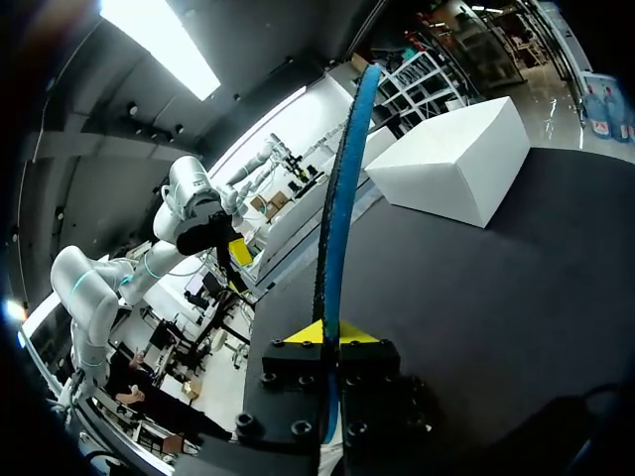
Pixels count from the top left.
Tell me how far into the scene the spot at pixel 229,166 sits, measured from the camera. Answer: Estimated at 4.03 meters.
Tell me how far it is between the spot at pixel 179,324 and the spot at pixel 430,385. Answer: Somewhere around 6.03 meters.
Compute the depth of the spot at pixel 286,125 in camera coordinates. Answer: 4.02 meters.
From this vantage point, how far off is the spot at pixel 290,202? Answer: Maybe 4.29 meters.
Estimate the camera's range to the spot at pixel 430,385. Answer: Estimated at 0.19 meters.
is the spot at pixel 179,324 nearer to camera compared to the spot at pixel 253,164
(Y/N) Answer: N
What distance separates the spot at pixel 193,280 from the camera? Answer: Looks like 4.39 meters.
